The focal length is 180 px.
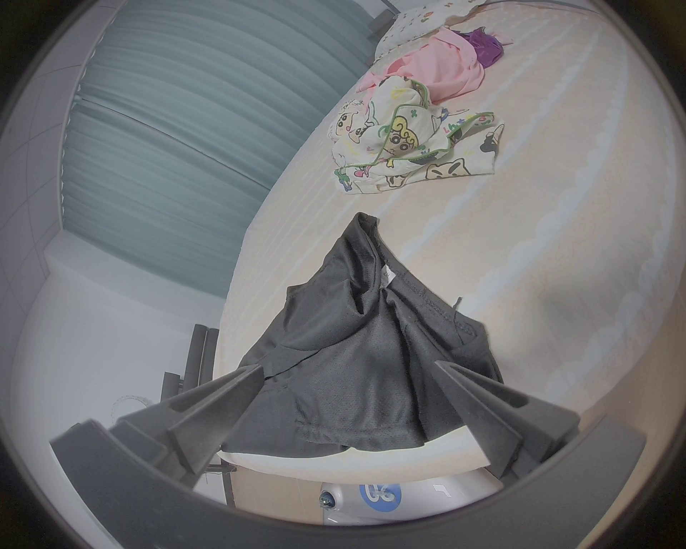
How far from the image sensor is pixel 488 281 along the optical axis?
0.354 ft

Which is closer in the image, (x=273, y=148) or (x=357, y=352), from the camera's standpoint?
(x=357, y=352)

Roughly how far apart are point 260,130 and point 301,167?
0.904 m

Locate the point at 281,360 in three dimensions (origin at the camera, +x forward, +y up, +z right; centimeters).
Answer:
(23.2, -11.6, -8.4)

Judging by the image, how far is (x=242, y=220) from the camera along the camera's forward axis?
1.662m

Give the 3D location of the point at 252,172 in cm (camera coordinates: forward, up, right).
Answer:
(136.8, 86.9, -76.7)

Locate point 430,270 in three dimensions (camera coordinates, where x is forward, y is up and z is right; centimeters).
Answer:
(14.6, 0.3, 7.4)

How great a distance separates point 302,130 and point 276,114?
0.241m

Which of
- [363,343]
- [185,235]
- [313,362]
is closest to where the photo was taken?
[363,343]

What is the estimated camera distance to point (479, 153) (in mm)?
131

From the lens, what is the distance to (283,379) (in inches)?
8.58

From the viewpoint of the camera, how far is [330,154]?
475 millimetres

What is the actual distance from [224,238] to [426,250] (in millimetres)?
2117

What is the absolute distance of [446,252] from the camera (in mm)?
141

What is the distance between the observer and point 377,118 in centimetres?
17.2

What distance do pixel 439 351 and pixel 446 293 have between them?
4.6cm

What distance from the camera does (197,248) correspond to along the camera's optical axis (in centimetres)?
174.0

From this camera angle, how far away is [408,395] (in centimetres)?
10.6

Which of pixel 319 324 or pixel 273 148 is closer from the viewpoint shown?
pixel 319 324

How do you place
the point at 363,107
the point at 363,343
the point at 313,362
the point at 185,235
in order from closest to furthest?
1. the point at 363,343
2. the point at 313,362
3. the point at 363,107
4. the point at 185,235

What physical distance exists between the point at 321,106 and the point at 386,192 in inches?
59.20

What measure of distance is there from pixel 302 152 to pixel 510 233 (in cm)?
109.2
